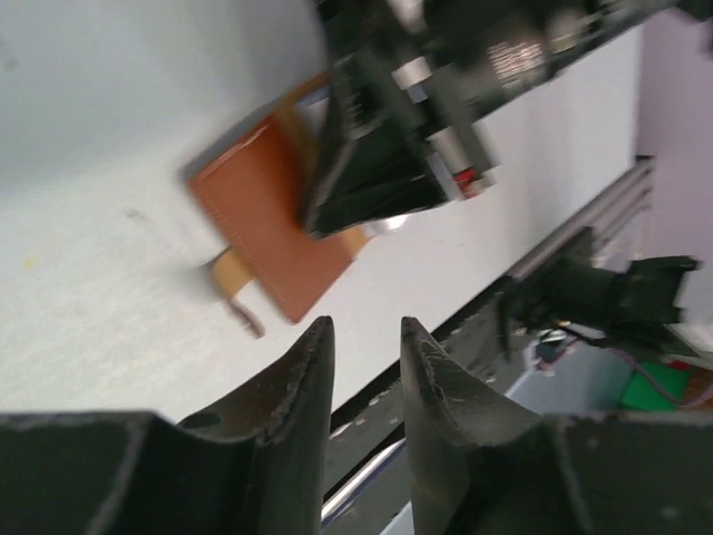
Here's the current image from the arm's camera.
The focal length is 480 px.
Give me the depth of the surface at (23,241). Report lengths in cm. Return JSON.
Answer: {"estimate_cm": 18}
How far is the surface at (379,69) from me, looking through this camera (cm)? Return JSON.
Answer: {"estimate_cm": 17}
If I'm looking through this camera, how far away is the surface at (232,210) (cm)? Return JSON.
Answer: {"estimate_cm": 24}
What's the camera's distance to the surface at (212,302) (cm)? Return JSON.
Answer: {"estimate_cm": 24}
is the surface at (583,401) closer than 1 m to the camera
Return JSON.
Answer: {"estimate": true}
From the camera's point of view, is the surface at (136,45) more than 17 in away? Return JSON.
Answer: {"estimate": false}
